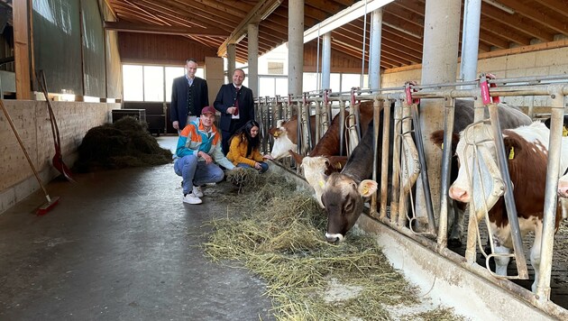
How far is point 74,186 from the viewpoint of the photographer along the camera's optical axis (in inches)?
255

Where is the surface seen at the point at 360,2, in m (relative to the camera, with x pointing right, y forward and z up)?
(1.55, 9.12, 3.23)

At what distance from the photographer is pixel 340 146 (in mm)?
4676

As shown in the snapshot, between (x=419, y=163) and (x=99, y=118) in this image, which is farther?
(x=99, y=118)

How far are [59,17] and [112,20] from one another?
395 inches

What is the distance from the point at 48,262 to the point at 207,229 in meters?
1.39

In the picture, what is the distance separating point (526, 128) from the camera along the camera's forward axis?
292cm

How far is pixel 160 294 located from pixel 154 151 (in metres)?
7.26

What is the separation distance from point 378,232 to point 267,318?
1.35 meters

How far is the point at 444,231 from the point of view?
2.80 m

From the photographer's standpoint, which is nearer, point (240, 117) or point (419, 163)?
point (419, 163)

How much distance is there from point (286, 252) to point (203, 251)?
27.2 inches

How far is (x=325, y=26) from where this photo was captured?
1184 centimetres

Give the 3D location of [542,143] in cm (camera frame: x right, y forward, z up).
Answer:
(159, 275, 10)

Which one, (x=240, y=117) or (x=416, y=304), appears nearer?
(x=416, y=304)

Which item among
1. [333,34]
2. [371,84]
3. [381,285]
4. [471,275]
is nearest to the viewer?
[471,275]

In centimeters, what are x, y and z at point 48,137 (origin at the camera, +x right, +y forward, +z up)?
(-354, 673, 35)

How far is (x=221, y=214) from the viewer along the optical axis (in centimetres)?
483

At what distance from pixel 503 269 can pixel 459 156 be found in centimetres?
89

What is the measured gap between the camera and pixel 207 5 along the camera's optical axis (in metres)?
13.3

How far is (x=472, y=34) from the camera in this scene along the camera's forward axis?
18.8ft

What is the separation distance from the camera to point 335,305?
8.64 ft

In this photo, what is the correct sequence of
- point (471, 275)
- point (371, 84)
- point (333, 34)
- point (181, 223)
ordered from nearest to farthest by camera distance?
point (471, 275)
point (181, 223)
point (371, 84)
point (333, 34)
